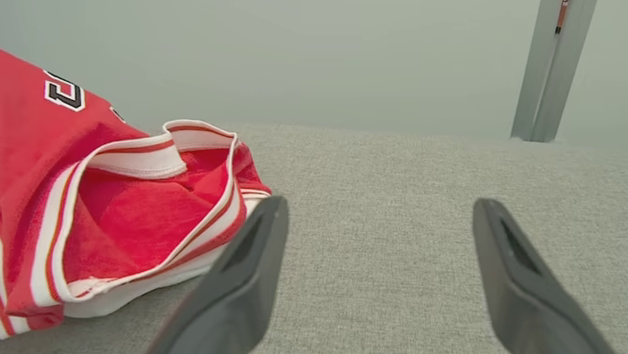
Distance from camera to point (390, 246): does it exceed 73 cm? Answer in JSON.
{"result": false}
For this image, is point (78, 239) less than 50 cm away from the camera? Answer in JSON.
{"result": true}
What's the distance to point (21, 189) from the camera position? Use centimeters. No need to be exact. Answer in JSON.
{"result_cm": 23}
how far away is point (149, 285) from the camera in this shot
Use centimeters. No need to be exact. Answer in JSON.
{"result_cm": 25}
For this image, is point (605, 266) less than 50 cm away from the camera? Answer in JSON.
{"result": true}
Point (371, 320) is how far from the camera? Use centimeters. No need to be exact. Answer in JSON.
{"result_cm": 24}
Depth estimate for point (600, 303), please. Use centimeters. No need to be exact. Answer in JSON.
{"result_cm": 25}
